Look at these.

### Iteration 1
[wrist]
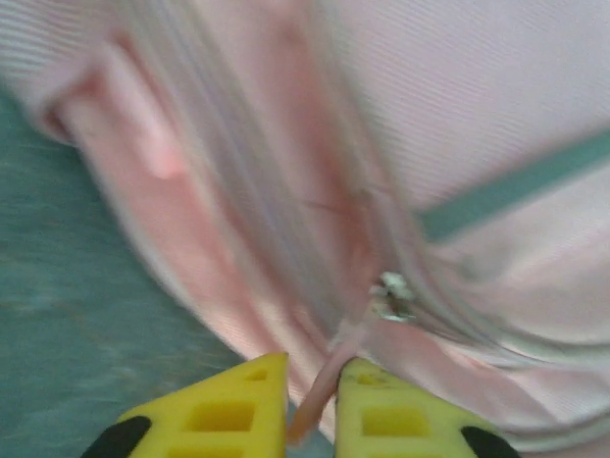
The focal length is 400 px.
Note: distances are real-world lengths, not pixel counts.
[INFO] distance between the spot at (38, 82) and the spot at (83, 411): 4.3 inches

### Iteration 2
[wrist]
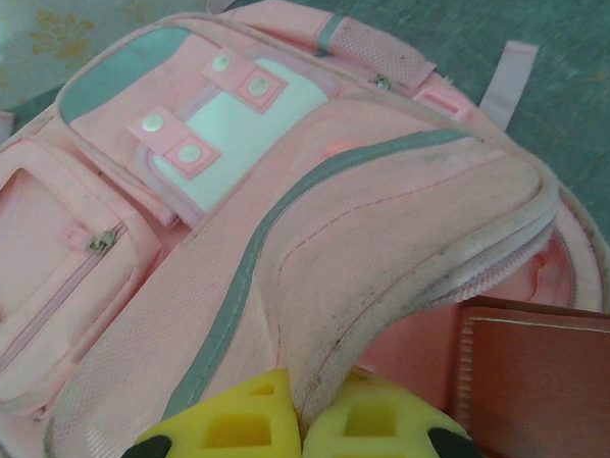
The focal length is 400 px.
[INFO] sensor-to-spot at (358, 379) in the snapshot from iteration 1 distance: 3.2 inches

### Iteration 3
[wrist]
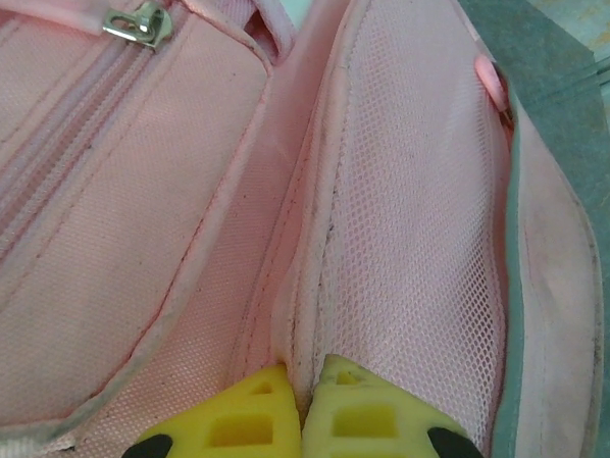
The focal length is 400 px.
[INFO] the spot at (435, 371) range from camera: 4.6 inches
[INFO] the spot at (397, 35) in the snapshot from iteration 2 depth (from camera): 14.4 inches
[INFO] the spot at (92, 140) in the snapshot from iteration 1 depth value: 5.1 inches
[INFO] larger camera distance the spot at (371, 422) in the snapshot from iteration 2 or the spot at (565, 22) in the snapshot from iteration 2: the spot at (565, 22) in the snapshot from iteration 2
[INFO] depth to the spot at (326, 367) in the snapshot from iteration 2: 2.8 inches
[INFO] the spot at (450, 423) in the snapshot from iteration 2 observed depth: 2.5 inches
